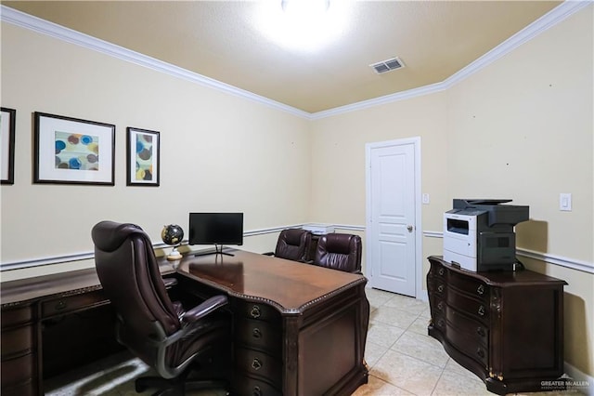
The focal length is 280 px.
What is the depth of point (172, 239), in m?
2.652
